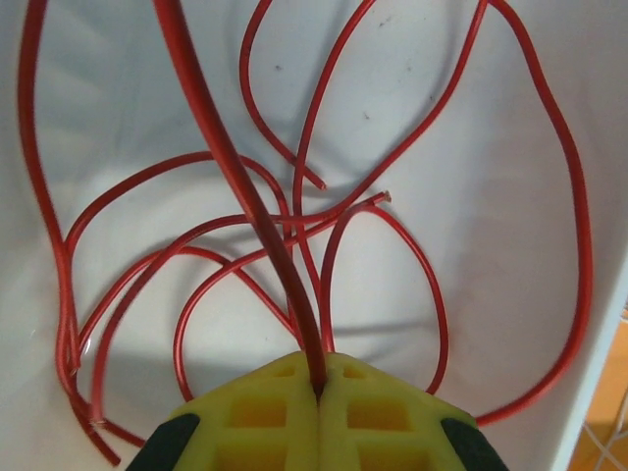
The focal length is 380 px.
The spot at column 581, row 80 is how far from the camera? 4.6 inches
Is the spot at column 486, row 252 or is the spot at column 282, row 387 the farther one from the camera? the spot at column 486, row 252
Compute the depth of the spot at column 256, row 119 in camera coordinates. 5.2 inches
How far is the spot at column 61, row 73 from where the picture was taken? 4.8 inches
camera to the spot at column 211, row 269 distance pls 5.6 inches
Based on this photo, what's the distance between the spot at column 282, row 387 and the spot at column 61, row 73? 4.8 inches
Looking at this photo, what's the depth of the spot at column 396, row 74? 5.5 inches
